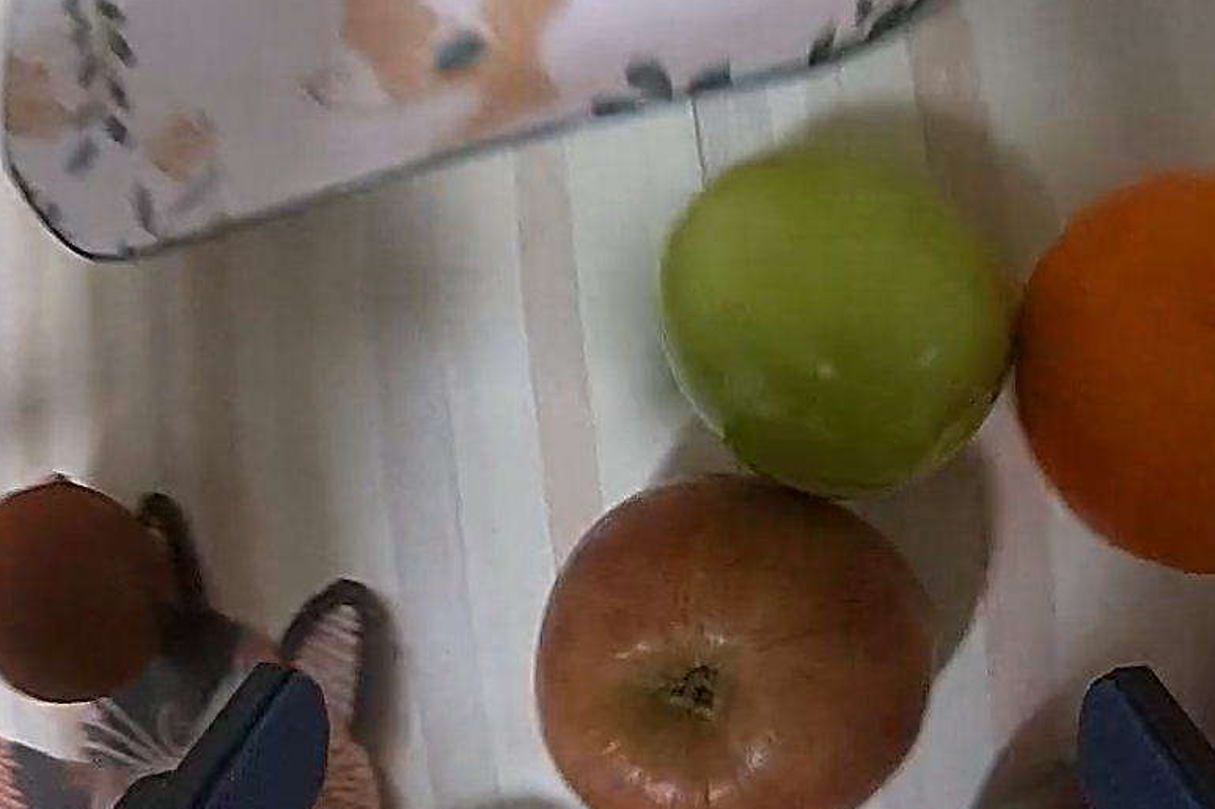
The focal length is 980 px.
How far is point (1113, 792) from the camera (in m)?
0.098
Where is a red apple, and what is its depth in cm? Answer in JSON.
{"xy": [736, 644], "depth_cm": 12.7}
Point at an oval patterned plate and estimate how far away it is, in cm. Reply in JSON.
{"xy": [247, 21], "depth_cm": 21.2}
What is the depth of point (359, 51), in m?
0.201
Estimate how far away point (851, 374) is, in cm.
13.2
